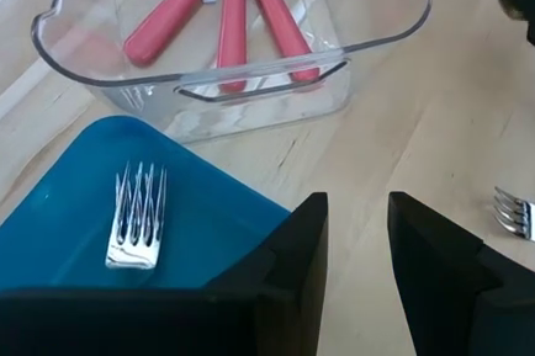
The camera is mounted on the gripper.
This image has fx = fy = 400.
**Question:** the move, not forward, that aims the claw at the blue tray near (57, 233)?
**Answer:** left 14.0 cm; down 5.6 cm

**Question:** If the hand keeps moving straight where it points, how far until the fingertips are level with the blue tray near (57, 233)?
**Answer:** 7.0 cm

